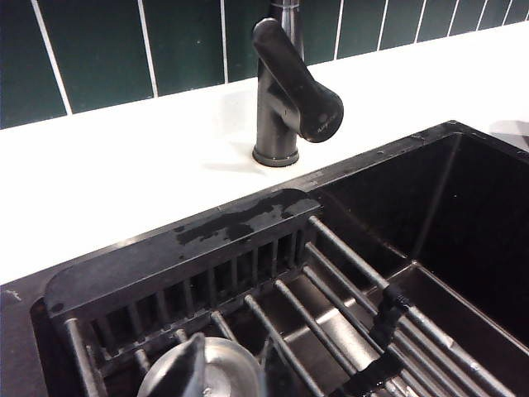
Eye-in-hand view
How far to the side of the end effector does the dark drying rack @ x=438, y=368 lie, in inches? Roughly is fine.
Answer: right 5 inches
Compute the distance along the gripper's forward axis from the finger tips to the faucet. Measure in inches. Roughly is fine.
Answer: 9 inches
how far to strafe and how far to raise or lower to aim at the faucet
Measure in inches. Roughly is fine.
Answer: right 1 inch; up 0 inches
Ignoring left-right and up-down, how far ahead of the fingers along the approach axis is the dark drying rack @ x=438, y=368, in inches? Roughly is fine.
Answer: 4 inches
